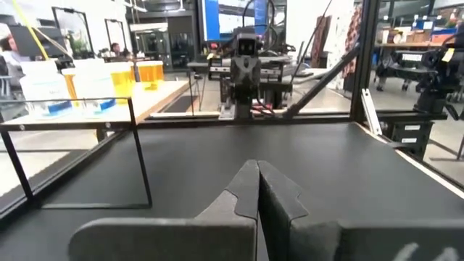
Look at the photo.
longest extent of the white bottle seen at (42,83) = 84 mm
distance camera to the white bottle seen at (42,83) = 343 mm
